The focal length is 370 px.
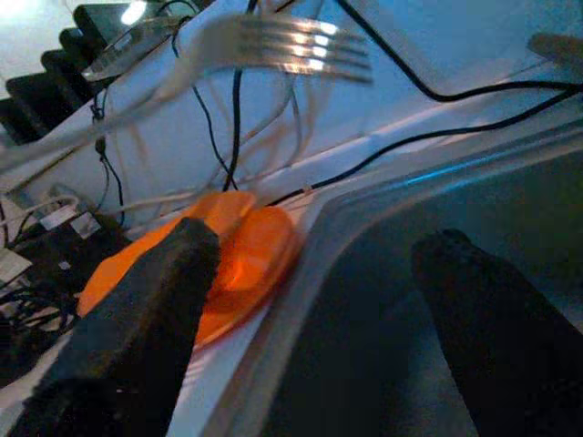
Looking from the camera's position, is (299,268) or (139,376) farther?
(299,268)

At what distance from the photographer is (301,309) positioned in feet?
0.850

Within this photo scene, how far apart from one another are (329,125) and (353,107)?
0.036 m

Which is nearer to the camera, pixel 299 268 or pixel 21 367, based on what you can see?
pixel 299 268

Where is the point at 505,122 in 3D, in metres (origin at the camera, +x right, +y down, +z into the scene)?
(0.199, -0.086, 0.330)

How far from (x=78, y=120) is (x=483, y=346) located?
59.7cm

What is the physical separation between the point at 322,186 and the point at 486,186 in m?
0.189

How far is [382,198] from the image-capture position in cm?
34.2

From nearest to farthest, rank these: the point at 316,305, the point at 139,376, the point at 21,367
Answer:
the point at 139,376 < the point at 316,305 < the point at 21,367

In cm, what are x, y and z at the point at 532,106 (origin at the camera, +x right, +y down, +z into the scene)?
(22.0, -9.9, 32.3)

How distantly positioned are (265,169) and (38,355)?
1.168 feet

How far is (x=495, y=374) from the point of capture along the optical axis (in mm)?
68

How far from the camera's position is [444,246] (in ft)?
0.295

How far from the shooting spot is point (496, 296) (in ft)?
0.234

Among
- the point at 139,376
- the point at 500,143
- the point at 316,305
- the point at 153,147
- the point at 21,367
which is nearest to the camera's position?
the point at 139,376

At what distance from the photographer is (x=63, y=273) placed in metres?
0.565

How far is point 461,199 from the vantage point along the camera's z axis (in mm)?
305

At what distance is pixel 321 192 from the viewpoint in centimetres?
42.5

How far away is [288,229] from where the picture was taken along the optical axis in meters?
0.351

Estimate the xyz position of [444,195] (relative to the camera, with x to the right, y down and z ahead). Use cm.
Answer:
(13.2, -1.7, 30.8)

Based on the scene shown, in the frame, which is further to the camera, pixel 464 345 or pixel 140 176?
pixel 140 176

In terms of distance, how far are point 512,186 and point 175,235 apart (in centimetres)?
28.6

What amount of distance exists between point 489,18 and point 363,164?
179 mm
